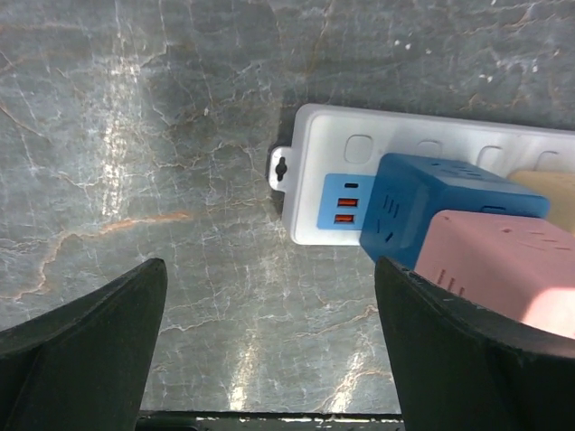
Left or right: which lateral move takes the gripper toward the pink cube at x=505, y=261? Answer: right
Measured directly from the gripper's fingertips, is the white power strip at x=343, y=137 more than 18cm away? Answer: no
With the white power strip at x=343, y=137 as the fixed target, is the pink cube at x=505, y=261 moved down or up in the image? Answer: up
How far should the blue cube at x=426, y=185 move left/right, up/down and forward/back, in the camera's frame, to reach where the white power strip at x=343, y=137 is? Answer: left: 3.2cm; up: 2.8cm; forward: 3.1cm
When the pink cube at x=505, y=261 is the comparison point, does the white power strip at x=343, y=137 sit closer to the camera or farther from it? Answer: farther
